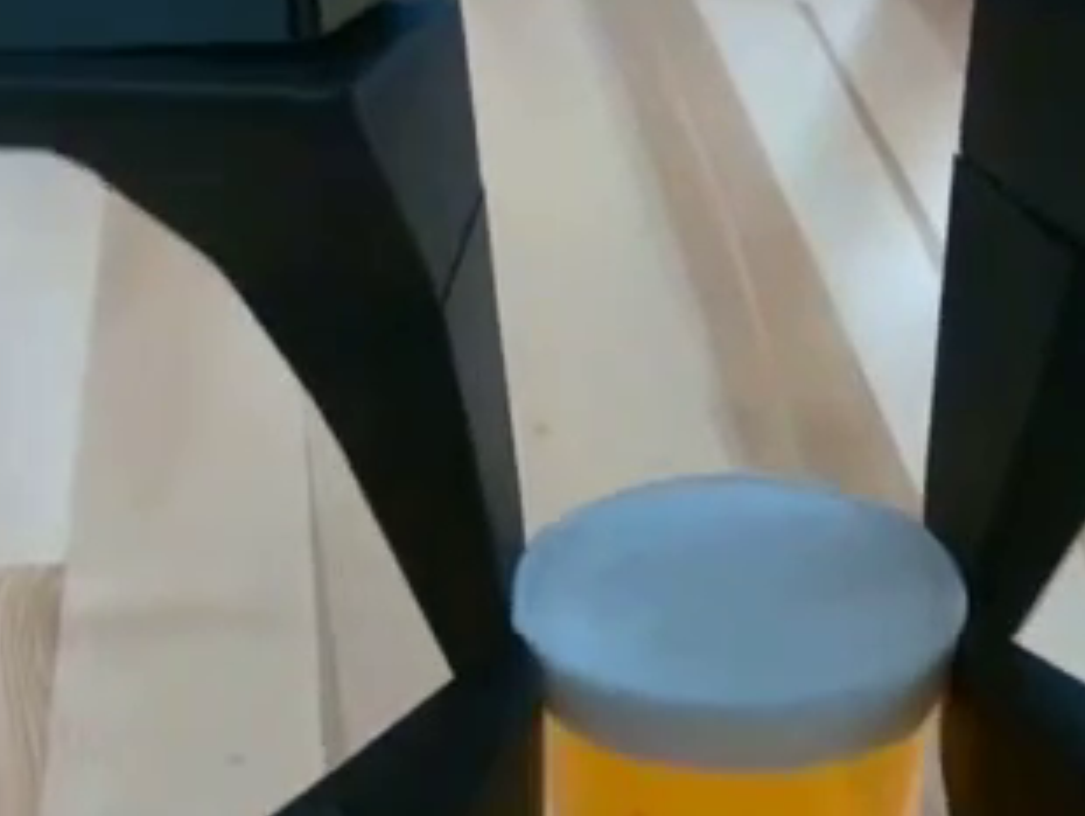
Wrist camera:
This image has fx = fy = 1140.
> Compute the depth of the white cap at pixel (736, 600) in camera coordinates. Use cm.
10.9 centimetres
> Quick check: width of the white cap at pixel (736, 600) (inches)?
1.6 inches
